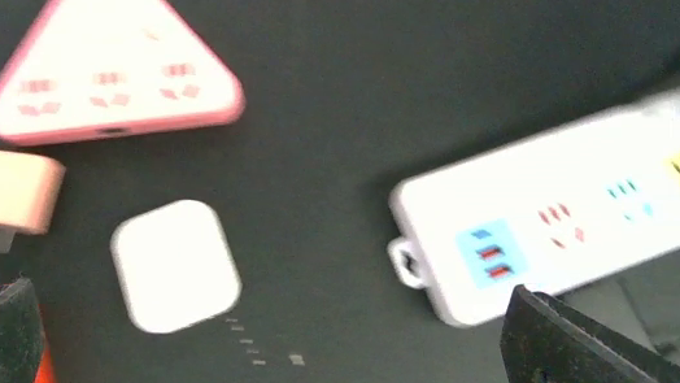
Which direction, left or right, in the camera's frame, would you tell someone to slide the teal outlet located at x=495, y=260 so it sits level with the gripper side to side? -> Left
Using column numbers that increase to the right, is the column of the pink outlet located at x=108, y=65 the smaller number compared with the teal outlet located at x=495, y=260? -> Yes
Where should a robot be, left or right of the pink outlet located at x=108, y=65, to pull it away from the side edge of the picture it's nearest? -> Right
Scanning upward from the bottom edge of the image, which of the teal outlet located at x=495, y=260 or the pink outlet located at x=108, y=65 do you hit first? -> The teal outlet
